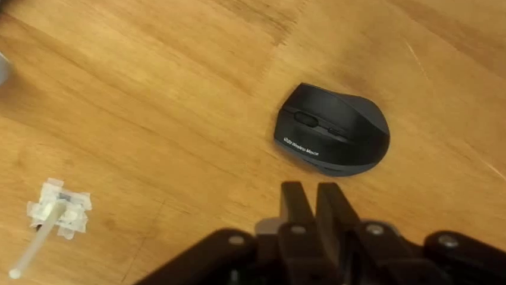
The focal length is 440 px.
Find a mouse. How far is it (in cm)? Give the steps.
Location: (330, 131)
Opposite edges: (276, 119), (388, 147)
Size in the image = sqrt((388 - 276)^2 + (147 - 119)^2) = 115 px
Actual size ≈ 10.0 cm
Distance = focal length * actual size / size in the image = 440 * 10.0 / 115 = 38.3 cm
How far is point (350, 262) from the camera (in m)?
0.13
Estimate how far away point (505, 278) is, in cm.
10.4
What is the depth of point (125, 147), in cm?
35.9
